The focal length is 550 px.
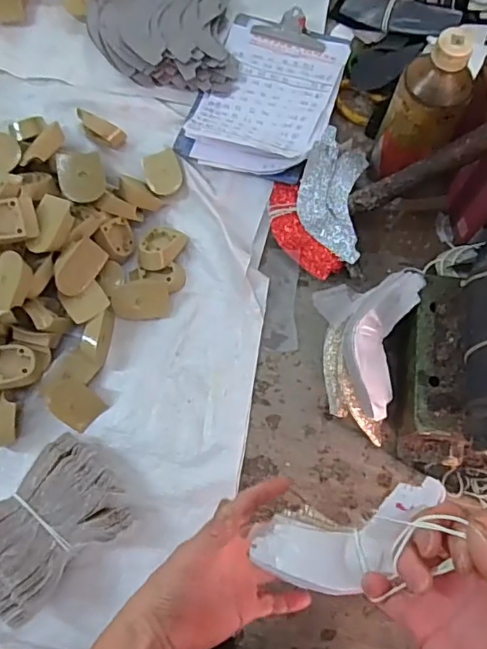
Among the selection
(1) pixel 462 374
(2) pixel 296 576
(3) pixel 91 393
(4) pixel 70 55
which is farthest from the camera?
(4) pixel 70 55

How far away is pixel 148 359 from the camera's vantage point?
0.560 metres

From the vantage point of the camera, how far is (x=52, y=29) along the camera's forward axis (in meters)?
0.693

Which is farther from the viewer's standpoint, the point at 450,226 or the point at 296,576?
the point at 450,226

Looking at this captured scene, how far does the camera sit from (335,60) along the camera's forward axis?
25.92 inches

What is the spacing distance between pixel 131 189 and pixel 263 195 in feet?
0.474

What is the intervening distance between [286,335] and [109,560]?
27.5 centimetres

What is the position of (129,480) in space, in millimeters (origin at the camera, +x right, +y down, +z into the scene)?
(-110, 151, 527)

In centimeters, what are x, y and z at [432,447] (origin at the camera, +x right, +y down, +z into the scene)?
(18.5, 12.0, 53.1)

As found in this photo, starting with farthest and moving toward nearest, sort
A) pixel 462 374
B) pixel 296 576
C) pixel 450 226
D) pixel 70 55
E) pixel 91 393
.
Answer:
pixel 70 55
pixel 450 226
pixel 91 393
pixel 462 374
pixel 296 576

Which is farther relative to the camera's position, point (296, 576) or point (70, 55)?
point (70, 55)

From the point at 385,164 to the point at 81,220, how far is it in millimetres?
320

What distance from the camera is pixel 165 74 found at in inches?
25.38

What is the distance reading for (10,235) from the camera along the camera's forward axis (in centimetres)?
51.4

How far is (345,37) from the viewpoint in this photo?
682 mm

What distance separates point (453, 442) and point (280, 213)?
289 mm

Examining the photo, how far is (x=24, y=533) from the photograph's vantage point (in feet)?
1.584

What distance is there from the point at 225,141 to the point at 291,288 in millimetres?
177

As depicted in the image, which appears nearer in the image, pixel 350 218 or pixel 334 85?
pixel 350 218

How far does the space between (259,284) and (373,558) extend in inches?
11.96

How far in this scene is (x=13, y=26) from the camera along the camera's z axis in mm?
695

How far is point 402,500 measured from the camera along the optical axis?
1.135 ft

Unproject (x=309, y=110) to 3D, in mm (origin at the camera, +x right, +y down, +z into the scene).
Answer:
(75, -244, 623)
